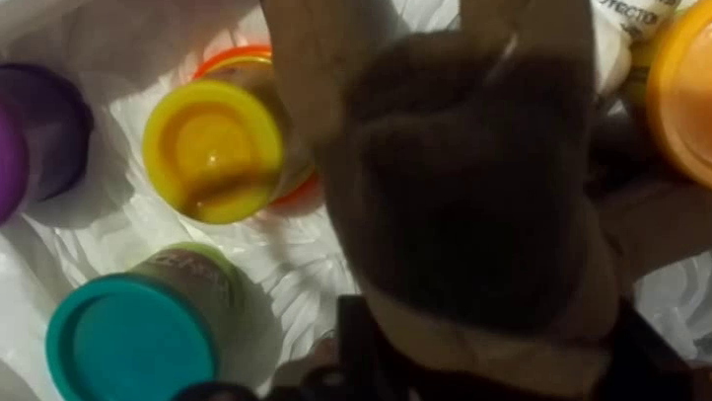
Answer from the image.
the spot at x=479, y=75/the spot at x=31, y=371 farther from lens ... spot at x=31, y=371
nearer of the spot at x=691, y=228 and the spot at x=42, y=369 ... spot at x=691, y=228
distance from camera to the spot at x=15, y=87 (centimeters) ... 21.1
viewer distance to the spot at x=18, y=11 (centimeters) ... 17.6
